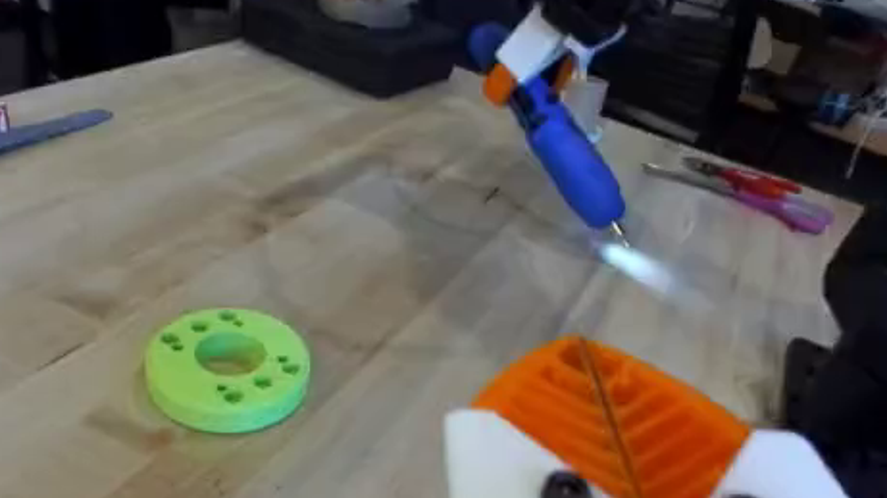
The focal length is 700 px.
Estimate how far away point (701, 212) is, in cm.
72.1
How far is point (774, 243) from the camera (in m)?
0.69
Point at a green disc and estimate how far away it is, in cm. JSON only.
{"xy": [228, 358], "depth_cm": 40.6}
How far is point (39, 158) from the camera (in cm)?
55.7
